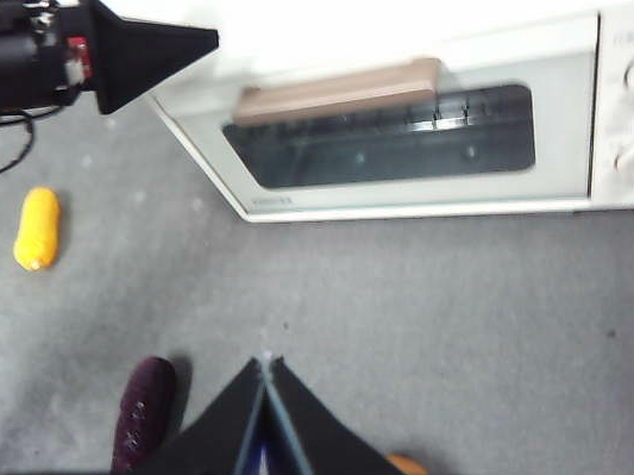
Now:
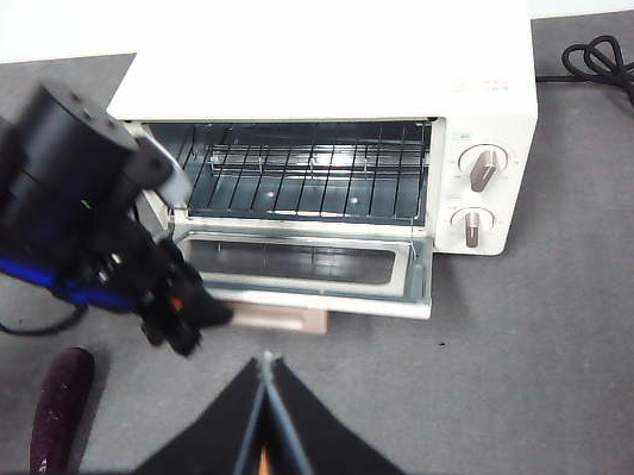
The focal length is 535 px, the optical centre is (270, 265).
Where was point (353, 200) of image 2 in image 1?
[471, 153]
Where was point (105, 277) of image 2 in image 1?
moved
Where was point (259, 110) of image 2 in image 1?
[327, 48]
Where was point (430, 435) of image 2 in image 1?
[601, 464]
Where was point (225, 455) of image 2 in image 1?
on the gripper
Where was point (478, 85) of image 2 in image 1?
out of view
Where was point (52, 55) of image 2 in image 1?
hidden
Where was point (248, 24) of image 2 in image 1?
out of view
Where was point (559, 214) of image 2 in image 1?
out of view
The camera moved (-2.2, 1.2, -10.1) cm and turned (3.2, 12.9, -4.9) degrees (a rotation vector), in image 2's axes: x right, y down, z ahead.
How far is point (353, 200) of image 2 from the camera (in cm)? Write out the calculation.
Same point in image 1: (471, 153)
Lens distortion: small
Without the rotation = (471, 153) rotated by (-3.2, -12.9, 4.9) degrees = (348, 201)
Parallax in x = 348 - 353 = -5 px, too small to triangulate
Depth by eye: about 59.9 cm
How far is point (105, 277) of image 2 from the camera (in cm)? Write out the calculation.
Same point in image 1: it moved, so can't triangulate
Depth by eye: about 37.2 cm
